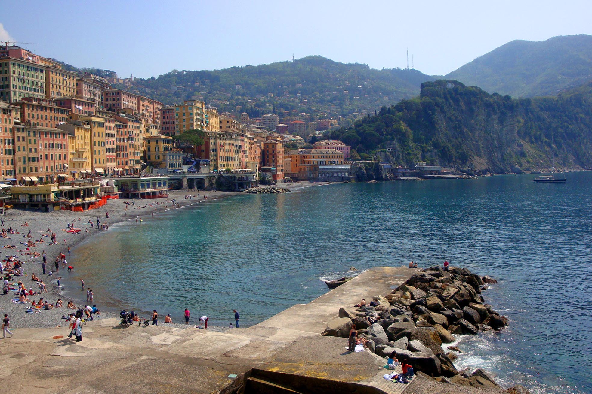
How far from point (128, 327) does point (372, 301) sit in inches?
548

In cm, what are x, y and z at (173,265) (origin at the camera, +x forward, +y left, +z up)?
(4291, 1145, -635)

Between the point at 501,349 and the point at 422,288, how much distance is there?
8570 mm

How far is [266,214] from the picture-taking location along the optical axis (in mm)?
79500

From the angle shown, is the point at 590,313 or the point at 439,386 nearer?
the point at 439,386

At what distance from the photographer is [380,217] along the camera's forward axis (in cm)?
7544

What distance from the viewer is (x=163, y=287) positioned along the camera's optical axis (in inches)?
1405

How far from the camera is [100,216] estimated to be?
2778 inches

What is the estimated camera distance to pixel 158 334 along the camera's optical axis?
66.7 feet

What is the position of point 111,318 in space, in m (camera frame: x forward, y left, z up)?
(26.64, 10.67, -7.02)

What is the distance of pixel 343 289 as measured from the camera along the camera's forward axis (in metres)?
31.4

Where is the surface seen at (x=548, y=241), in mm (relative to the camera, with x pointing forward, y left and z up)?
(53250, -29162, -5165)

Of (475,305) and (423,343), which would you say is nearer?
(423,343)

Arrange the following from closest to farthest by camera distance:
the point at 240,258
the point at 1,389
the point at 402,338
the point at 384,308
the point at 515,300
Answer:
the point at 1,389, the point at 402,338, the point at 384,308, the point at 515,300, the point at 240,258

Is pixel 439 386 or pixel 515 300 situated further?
pixel 515 300

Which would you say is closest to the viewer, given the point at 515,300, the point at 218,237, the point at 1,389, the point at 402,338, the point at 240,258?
the point at 1,389

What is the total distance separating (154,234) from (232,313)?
105ft

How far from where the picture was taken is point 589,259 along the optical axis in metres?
43.9

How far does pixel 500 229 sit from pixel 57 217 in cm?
5992

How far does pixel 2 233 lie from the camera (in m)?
48.7

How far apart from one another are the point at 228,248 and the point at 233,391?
3615 cm

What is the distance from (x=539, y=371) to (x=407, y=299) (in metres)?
8.46

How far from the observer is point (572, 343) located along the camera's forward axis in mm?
24906
